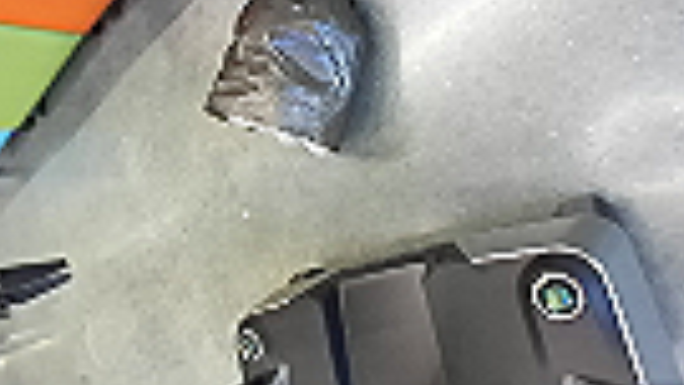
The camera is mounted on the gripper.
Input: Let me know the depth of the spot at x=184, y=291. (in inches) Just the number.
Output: 55.5
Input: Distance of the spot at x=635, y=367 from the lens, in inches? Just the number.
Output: 18.6
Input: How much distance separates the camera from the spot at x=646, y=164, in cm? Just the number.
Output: 68.7
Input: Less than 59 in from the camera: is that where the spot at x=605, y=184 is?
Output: yep
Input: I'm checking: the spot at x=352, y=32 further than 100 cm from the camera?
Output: nope
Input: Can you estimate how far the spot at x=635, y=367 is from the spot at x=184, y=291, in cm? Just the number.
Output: 122.2
